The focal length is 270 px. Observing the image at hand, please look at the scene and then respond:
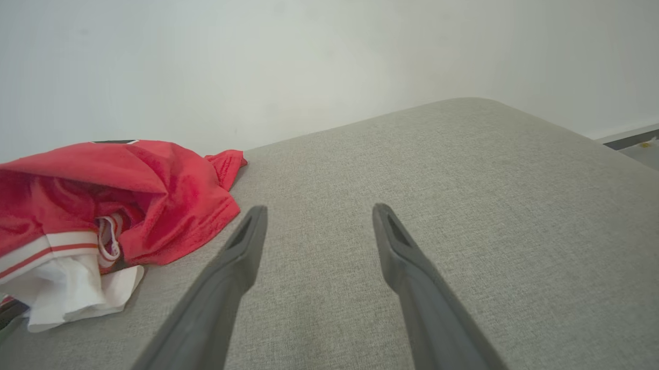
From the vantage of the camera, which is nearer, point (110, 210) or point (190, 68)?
point (110, 210)

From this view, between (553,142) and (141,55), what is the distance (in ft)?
2.20

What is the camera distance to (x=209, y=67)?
530 millimetres

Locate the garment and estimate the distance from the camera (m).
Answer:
(108, 207), 0.220 m

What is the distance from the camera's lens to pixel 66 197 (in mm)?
196

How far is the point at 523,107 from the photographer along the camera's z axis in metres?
0.63

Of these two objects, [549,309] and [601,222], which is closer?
[549,309]

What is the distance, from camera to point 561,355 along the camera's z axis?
0.12m

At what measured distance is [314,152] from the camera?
365 millimetres

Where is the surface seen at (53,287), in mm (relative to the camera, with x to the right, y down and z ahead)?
(-217, 80, 190)

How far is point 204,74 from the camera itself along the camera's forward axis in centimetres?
53.5

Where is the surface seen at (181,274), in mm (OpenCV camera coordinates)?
(-126, 76, 216)

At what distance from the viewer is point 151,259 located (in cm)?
22.6

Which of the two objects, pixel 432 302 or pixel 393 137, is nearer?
pixel 432 302

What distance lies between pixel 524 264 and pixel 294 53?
520mm

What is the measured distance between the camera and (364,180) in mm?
278

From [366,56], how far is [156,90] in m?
0.43

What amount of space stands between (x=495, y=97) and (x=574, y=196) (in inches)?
19.51
